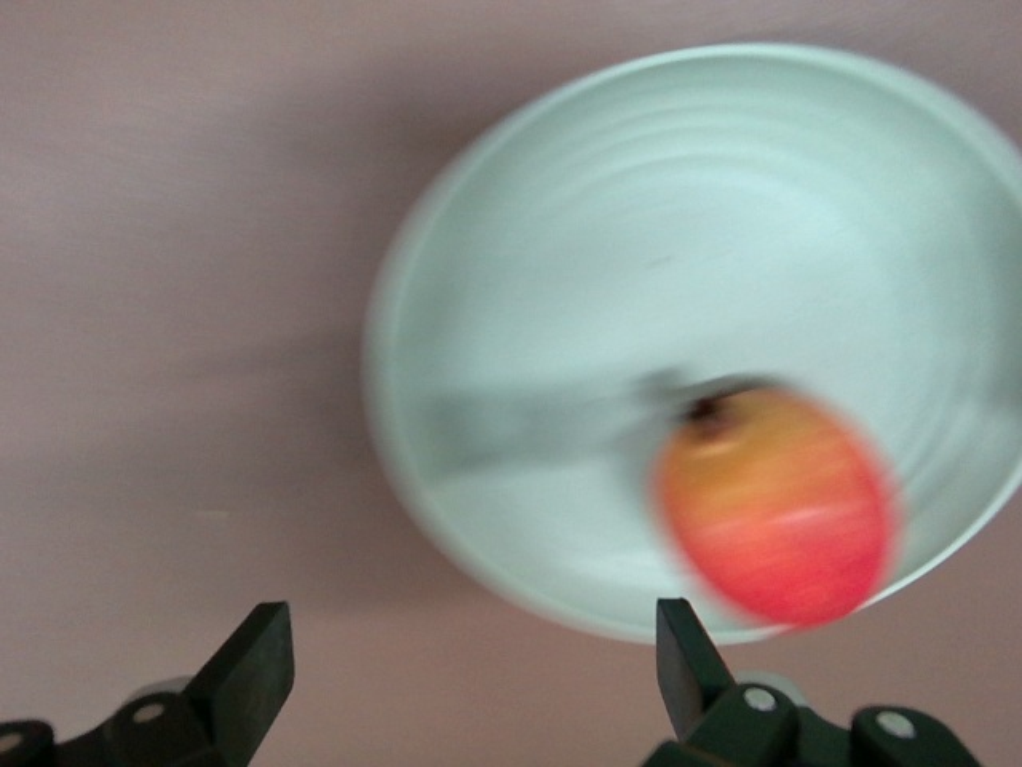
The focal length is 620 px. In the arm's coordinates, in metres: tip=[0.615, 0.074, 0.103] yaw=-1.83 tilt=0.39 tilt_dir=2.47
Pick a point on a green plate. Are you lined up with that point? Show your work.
Green plate: at (687, 210)
Where the gripper would land: (523, 429)
Gap right in the picture ≈ 0.054 m
Gap up in the picture ≈ 0.087 m
Picture right, in the arm's axes = (cos(yaw), sin(yaw)) = (cos(-1.83), sin(-1.83)) = (-0.256, -0.967)
Picture up, in the arm's axes = (-sin(yaw), cos(yaw)) = (0.967, -0.256)
Move = gap right × picture right + gap up × picture up = 0.054 × (-0.256, -0.967) + 0.087 × (0.967, -0.256) = (0.070, -0.074) m
Target = tip + move = (0.615, 0.074) + (0.070, -0.074) = (0.685, 0.000) m
Distance to move = √(0.070² + (-0.074)²) = 0.102 m
Lined up (within 0.02 m)? 0.102 ≥ 0.02, so no
